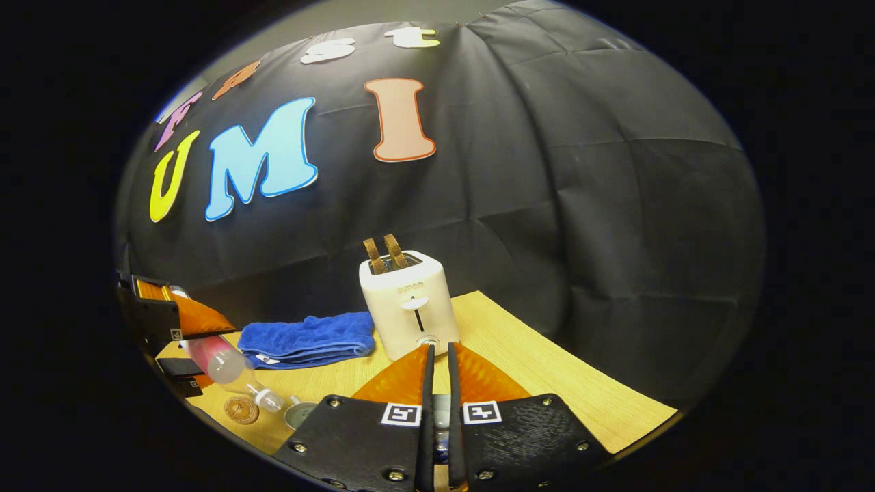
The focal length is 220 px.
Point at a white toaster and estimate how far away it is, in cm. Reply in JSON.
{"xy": [405, 292], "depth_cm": 28.5}
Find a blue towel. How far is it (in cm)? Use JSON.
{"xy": [314, 342], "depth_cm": 34.4}
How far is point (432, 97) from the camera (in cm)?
49.7
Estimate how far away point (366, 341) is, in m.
0.358
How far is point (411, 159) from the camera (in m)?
0.512
